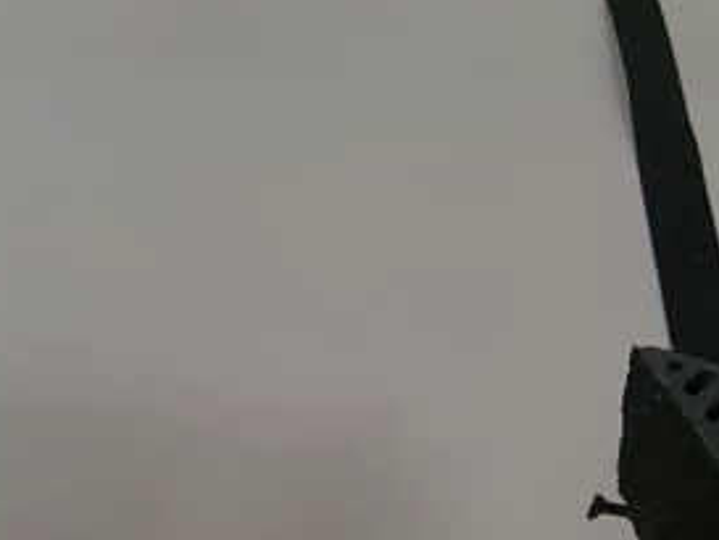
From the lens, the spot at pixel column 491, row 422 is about 32.0 centimetres away.
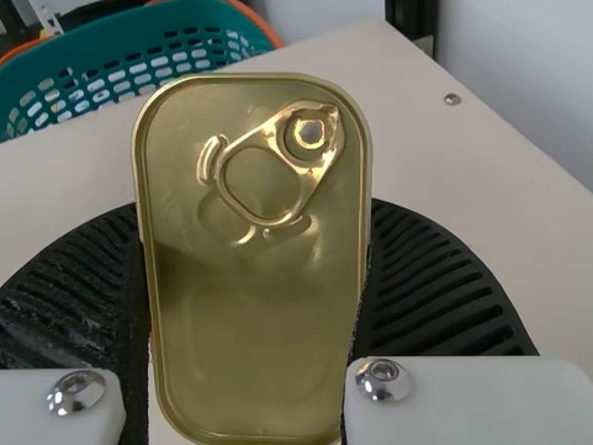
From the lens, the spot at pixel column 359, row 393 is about 6.3 centimetres away.
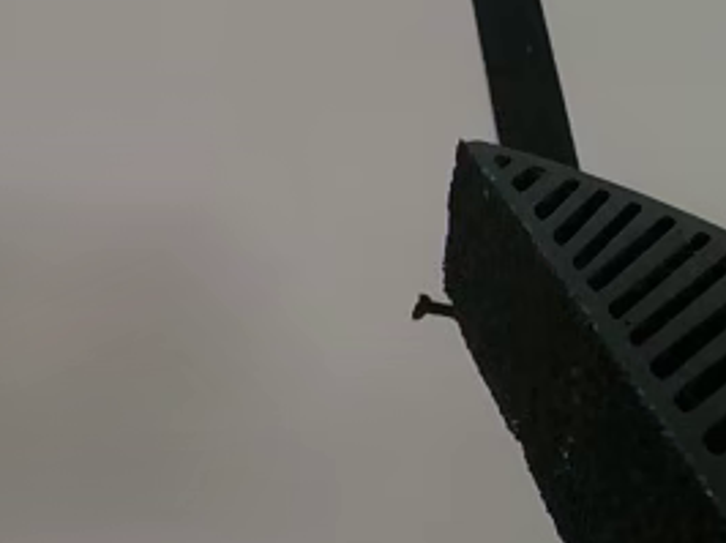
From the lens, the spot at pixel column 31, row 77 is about 33.9 centimetres away.
